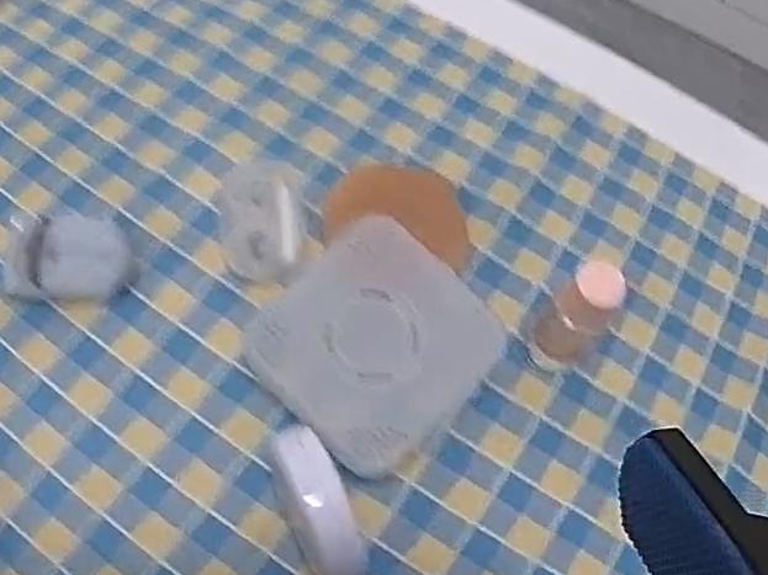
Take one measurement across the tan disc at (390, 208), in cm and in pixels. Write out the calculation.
Actual size ≈ 6.4 cm
Edge pixels: (327, 194), (466, 226)
Apparent size = √((466 − 327)² + (226 − 194)²) = 143 px
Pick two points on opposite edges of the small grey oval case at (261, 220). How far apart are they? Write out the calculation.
Actual size ≈ 3.7 cm
Edge pixels: (221, 224), (305, 217)
Apparent size = √((305 − 221)² + (224 − 217)²) = 84 px
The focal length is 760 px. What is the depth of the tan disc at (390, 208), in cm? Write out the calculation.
Distance from the camera = focal length × actual size ÷ apparent size = 760 × 6.4 ÷ 143 = 34.0 cm
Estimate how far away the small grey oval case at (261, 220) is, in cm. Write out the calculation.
Distance from the camera = focal length × actual size ÷ apparent size = 760 × 3.7 ÷ 84 = 33.5 cm
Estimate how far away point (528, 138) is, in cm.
37.8
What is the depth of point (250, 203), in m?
0.34
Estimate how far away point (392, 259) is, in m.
0.29
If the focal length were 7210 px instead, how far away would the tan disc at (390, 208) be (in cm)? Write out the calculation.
Distance from the camera = focal length × actual size ÷ apparent size = 7210 × 6.4 ÷ 143 = 322.7 cm
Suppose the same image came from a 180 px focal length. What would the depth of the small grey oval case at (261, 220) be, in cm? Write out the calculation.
Distance from the camera = focal length × actual size ÷ apparent size = 180 × 3.7 ÷ 84 = 7.9 cm
